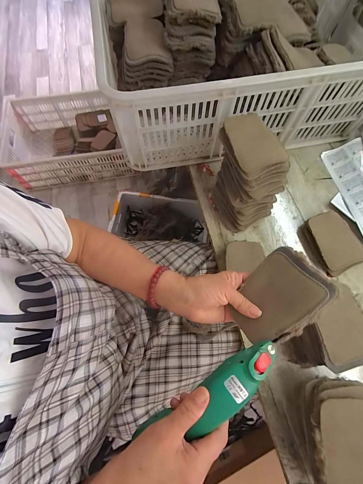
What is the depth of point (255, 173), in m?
0.396
